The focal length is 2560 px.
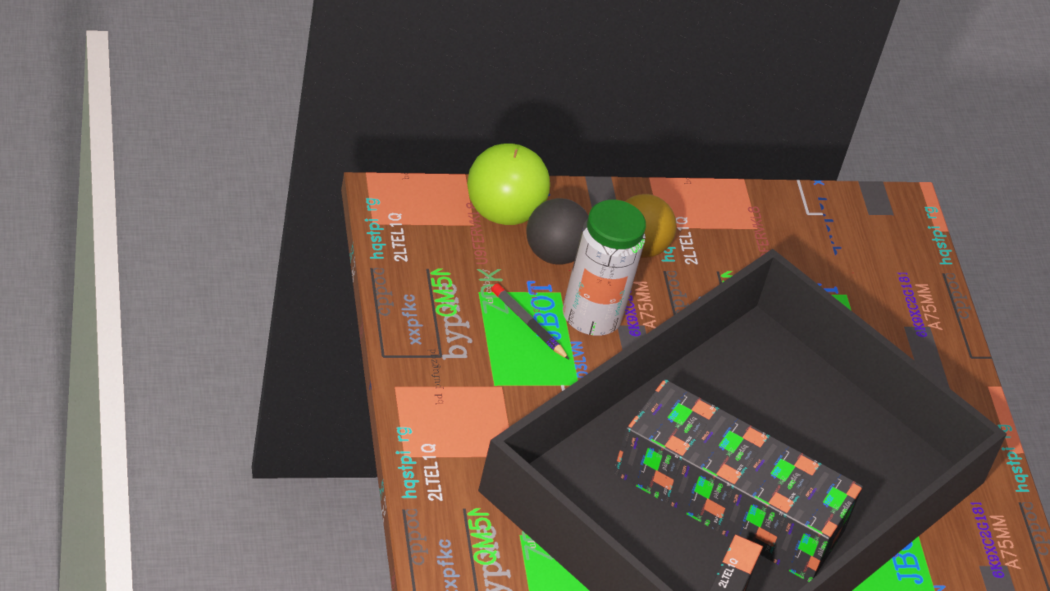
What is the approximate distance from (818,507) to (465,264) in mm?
460

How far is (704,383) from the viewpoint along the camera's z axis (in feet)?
8.205

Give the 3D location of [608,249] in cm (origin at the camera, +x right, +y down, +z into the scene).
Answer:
(7.9, -4.3, 243.5)

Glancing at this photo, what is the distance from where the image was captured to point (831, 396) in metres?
2.517

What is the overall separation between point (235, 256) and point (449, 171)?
0.725 metres

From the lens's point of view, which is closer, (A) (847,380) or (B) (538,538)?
(B) (538,538)

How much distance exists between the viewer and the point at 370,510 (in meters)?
3.366

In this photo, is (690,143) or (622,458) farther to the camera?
(690,143)

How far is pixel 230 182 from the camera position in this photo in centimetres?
373.2

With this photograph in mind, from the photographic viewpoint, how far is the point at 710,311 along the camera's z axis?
249.8cm

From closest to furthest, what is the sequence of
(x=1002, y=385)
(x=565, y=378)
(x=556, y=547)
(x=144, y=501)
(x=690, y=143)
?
1. (x=556, y=547)
2. (x=565, y=378)
3. (x=690, y=143)
4. (x=144, y=501)
5. (x=1002, y=385)

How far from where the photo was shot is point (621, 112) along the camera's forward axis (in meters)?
2.960

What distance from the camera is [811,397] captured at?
98.87 inches

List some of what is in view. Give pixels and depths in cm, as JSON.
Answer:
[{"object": "jar", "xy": [604, 268], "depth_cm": 244.7}, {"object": "pencil", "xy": [528, 320], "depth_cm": 251.2}]

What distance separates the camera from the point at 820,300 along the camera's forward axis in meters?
2.512

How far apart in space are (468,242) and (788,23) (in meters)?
0.534

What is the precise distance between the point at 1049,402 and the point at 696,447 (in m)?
1.475

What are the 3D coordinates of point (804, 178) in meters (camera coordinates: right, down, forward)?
(0.337, -0.141, 3.086)
